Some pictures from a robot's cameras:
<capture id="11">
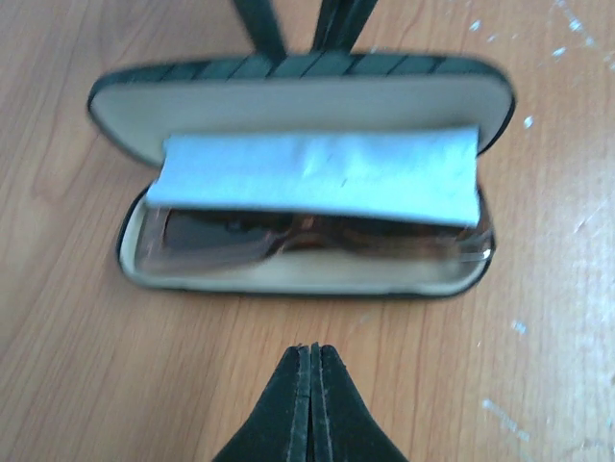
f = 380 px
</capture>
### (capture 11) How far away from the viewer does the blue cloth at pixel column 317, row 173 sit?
14.9cm

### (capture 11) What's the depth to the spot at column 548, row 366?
15.4cm

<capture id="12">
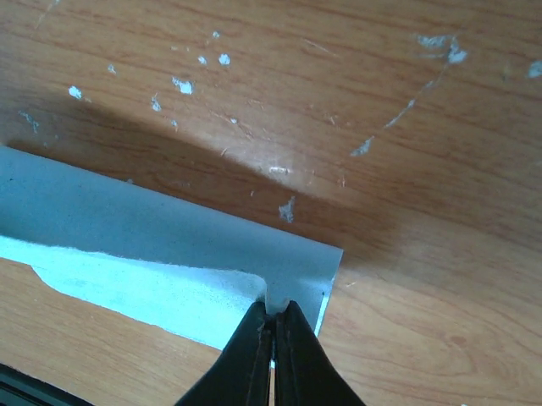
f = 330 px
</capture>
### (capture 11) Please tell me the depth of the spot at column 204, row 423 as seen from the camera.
16.2cm

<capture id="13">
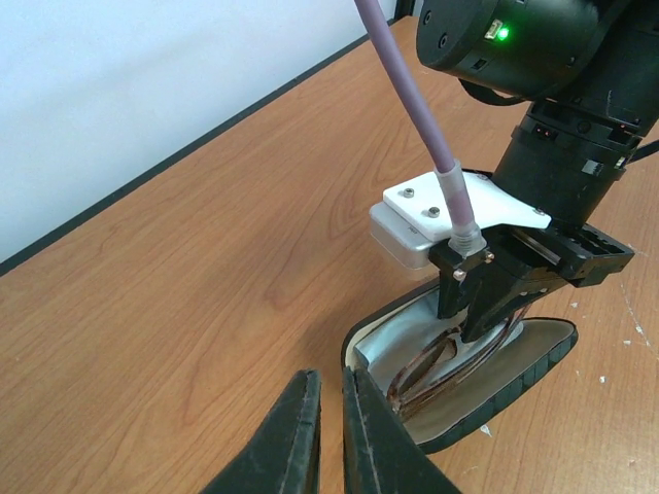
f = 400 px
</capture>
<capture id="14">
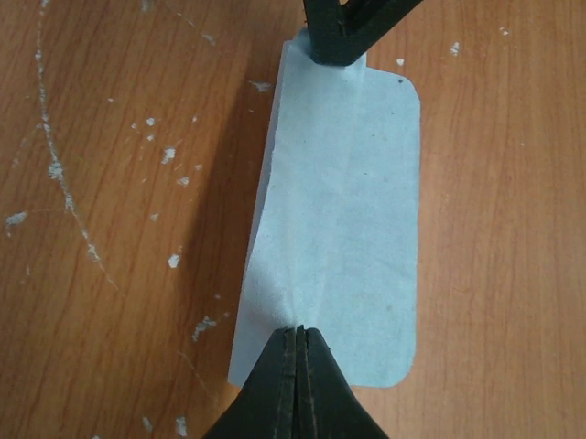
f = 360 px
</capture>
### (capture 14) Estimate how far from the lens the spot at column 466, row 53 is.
17.5cm

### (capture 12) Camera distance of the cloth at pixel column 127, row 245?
12.0cm

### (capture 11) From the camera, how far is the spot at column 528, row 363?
15.5cm

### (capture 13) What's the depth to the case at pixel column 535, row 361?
25.4cm

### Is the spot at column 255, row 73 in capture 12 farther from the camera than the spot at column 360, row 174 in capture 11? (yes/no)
no

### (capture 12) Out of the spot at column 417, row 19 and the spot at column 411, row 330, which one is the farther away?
the spot at column 411, row 330

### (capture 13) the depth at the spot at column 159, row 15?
38.9cm

